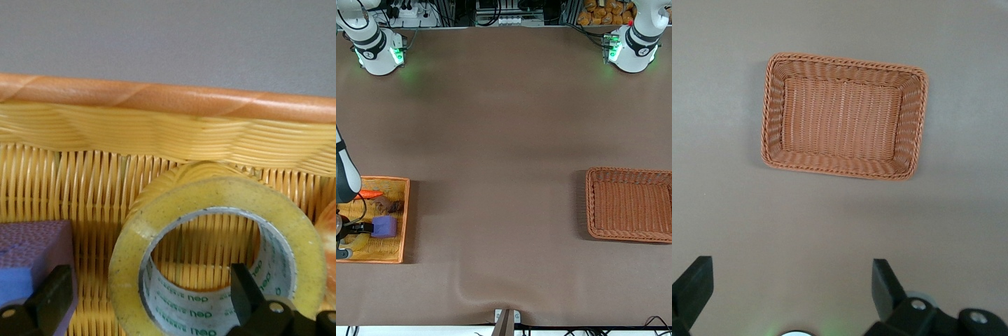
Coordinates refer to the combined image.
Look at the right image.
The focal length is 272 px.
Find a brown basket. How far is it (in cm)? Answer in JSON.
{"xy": [845, 116], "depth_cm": 64.0}
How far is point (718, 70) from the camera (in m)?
0.627
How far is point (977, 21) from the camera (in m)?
0.608
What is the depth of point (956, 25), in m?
0.610
